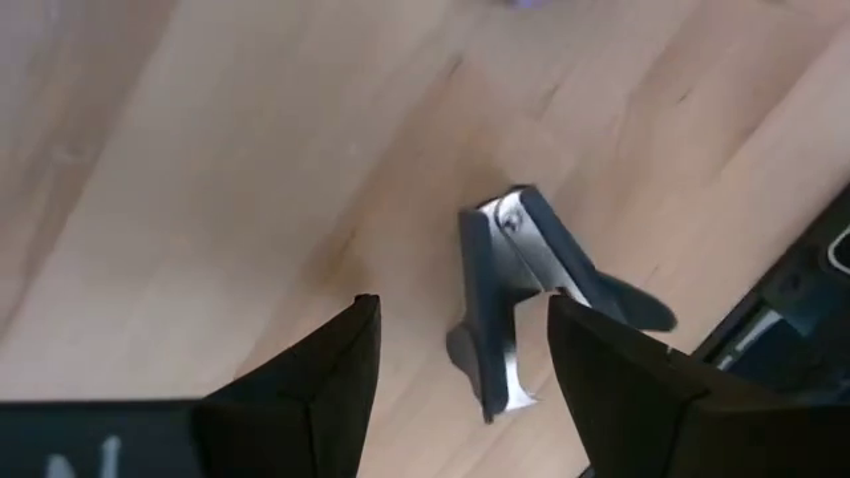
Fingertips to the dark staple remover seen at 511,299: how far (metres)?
0.013 metres
